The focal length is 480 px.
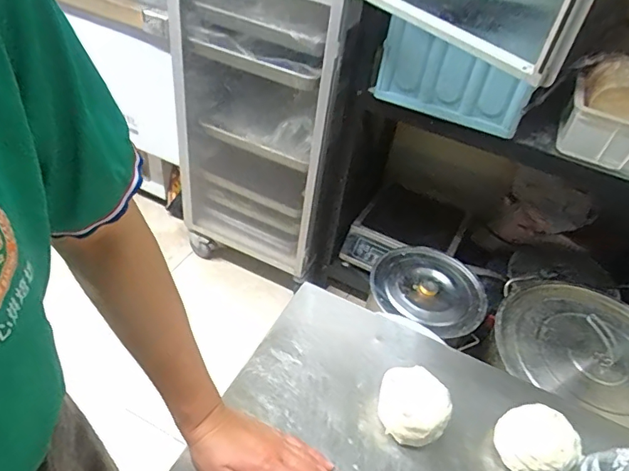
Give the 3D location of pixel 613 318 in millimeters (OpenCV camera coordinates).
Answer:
(761, 212, 1218)

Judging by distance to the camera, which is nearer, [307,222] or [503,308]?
[503,308]

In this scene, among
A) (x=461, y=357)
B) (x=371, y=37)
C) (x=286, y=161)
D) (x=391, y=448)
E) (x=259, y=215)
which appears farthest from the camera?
(x=259, y=215)

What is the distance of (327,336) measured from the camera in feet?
2.004

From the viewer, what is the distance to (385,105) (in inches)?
50.79

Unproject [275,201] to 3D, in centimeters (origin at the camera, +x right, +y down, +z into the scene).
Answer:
(-12.4, -11.0, 153.9)

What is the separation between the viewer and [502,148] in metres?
1.170

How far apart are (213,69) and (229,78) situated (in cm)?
5.1

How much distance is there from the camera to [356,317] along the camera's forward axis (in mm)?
633

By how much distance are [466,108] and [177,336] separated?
0.962 metres

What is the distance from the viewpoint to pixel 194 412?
0.453 metres

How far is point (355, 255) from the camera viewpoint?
1.651 meters

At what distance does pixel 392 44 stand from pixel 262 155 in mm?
532

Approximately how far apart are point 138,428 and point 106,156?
1.217m

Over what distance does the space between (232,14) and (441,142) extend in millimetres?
902

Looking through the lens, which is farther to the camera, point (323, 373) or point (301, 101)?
point (301, 101)

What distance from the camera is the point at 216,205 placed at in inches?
66.84

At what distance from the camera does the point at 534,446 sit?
48.5cm

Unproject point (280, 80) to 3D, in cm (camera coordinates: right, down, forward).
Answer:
(-9.0, -41.5, 127.8)

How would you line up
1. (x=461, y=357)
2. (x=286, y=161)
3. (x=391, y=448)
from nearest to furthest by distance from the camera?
1. (x=391, y=448)
2. (x=461, y=357)
3. (x=286, y=161)

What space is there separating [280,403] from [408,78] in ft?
2.941

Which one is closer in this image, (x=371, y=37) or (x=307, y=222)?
(x=371, y=37)

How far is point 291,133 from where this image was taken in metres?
1.367
